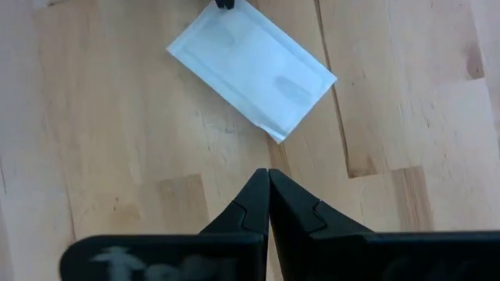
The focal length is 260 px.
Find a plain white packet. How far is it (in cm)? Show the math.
Pixel: (233, 48)
Opposite edges: (198, 18), (308, 111)
Size in the image = √((308 - 198)² + (111 - 18)²) = 144 px
Physical size ≈ 8.8 cm
Depth = focal length × physical size / size in the image = 260 × 8.8 / 144 = 15.9 cm
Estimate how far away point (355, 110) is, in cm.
15.0
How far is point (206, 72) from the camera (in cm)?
15.5
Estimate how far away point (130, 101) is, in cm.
15.8
